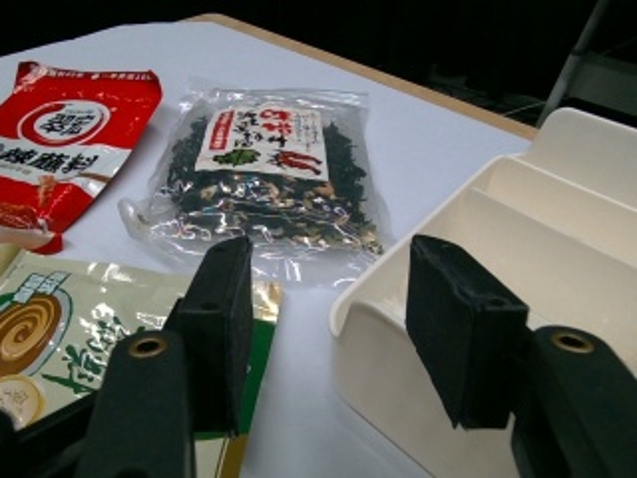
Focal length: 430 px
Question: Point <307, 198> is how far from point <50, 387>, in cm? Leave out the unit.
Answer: 19.2

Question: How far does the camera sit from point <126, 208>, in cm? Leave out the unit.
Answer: 27.9

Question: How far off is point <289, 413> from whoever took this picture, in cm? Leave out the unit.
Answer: 22.0

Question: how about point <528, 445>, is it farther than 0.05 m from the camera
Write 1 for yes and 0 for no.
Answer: 1

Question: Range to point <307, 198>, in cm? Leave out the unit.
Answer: 30.9

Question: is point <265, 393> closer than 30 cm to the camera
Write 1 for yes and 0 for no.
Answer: 1

